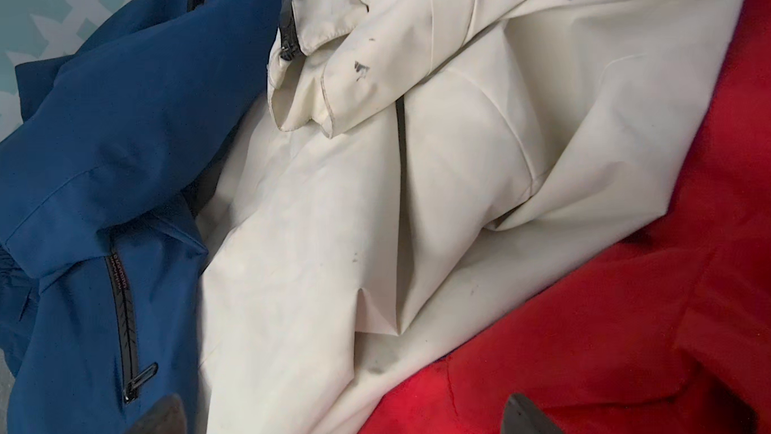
If the hand sits mid-frame, which side of it, right or left, has more room to spare because of the red garment at pixel [705, 355]?
Left.
Is a right pan the correct fix for the red garment at pixel [705, 355] being off-centre?
Yes.
